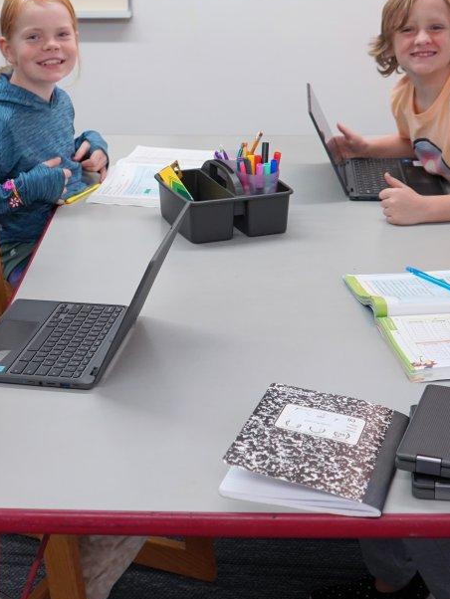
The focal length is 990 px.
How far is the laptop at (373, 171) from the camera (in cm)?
222.3
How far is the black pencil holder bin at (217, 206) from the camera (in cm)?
189.3
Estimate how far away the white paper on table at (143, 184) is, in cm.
227.3
